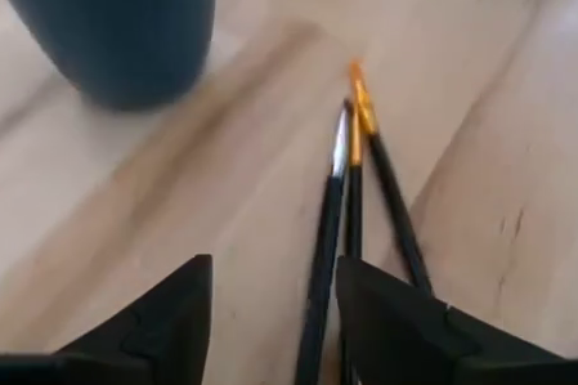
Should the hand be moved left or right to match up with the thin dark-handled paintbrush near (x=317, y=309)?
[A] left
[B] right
[B] right
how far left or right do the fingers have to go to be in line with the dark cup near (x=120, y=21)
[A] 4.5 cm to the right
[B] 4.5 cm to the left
[B] 4.5 cm to the left
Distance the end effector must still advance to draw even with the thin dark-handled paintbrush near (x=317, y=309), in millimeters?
8 mm
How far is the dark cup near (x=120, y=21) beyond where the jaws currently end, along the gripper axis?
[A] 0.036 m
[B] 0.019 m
[A] 0.036 m
